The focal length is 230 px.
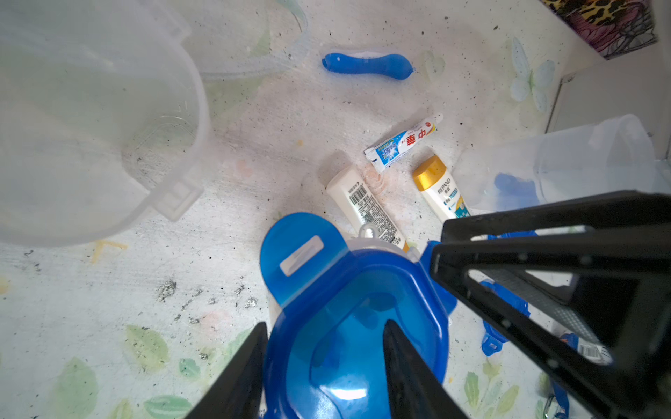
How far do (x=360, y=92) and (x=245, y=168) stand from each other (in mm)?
141

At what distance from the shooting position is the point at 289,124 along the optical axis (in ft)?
0.736

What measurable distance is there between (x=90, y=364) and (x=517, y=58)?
1.872ft

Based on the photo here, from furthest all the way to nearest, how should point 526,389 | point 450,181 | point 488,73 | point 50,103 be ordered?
point 526,389 > point 488,73 > point 450,181 > point 50,103

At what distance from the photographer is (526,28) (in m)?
0.342

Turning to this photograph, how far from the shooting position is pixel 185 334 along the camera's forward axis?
0.199m

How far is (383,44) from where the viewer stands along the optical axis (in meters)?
0.259

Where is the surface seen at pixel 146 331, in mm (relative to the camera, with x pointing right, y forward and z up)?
(-146, 189, -97)

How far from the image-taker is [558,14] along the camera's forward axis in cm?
39.3

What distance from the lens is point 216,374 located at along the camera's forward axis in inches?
8.19

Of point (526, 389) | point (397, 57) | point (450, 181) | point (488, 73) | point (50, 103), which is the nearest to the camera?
point (50, 103)

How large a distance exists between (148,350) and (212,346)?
0.047 meters

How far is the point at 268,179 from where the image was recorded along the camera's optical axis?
21.9 cm

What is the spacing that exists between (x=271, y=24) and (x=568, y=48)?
0.475 metres

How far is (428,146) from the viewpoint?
0.283 meters

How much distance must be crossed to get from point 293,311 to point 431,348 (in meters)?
0.080

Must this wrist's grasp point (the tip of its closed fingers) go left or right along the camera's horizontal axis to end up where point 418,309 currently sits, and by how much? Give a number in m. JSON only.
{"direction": "right", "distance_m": 0.046}

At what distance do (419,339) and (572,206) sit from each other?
9.5 cm

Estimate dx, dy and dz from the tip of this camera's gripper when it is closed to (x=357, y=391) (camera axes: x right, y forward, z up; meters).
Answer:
(0.013, 0.009, -0.028)

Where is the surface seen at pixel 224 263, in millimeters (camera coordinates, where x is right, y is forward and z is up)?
(-92, 208, -50)

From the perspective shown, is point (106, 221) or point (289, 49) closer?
point (106, 221)

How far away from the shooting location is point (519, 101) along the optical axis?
341mm

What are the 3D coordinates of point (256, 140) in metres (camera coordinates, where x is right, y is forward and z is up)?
(-0.065, 0.214, 0.053)

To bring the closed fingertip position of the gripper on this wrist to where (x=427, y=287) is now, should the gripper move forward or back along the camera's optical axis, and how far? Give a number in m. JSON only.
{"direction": "forward", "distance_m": 0.025}

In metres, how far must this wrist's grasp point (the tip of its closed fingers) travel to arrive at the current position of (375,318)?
0.025

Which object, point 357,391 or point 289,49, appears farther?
point 289,49

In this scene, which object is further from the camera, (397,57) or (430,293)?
(397,57)
